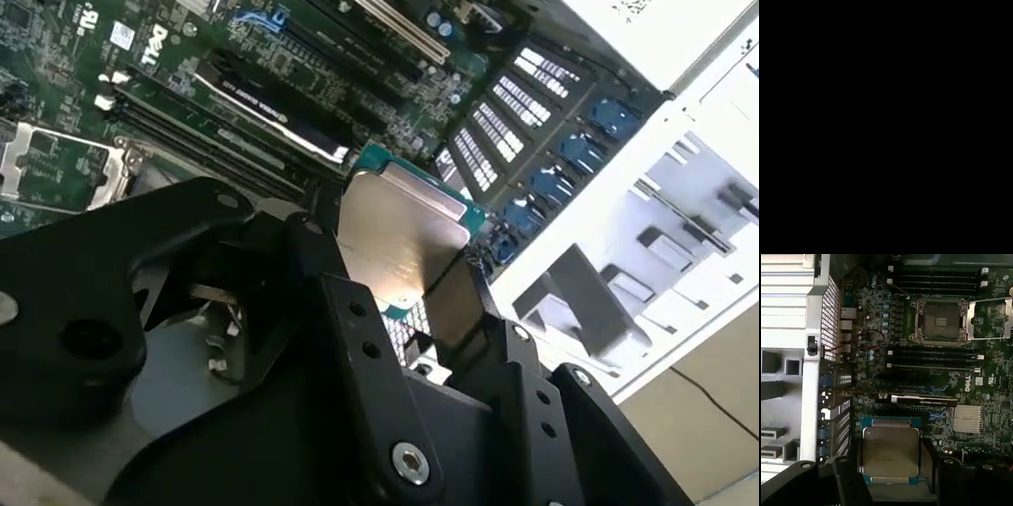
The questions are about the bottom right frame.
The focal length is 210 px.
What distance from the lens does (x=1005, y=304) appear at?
34.8 cm

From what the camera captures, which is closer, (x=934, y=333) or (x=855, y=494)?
(x=855, y=494)

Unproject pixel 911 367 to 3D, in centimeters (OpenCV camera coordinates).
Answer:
(4.0, -2.1, 34.7)

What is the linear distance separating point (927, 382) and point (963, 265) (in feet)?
0.650

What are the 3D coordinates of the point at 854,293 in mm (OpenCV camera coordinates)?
(-55, -147, 350)

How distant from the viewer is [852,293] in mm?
349

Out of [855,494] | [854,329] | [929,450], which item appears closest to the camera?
[855,494]

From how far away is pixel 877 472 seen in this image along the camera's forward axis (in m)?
0.157

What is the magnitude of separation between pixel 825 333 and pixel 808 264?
7.4 centimetres

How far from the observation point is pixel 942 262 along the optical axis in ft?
1.116

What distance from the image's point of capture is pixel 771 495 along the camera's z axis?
0.243 feet

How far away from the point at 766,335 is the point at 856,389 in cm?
21.4

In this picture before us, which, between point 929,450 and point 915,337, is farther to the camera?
point 915,337

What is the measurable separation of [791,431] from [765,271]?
12.01 inches

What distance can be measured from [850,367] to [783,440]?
0.627 ft

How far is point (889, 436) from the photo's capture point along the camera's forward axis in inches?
6.19

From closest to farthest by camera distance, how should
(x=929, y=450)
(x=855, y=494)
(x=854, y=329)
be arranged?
1. (x=855, y=494)
2. (x=929, y=450)
3. (x=854, y=329)

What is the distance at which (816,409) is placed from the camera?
0.204 m

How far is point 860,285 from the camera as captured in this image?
1.149 feet

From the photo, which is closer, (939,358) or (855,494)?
(855,494)

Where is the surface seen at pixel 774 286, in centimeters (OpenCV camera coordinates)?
(-20.9, -17.5, 37.5)

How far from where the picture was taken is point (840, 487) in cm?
8.3

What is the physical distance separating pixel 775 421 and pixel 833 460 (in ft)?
1.053
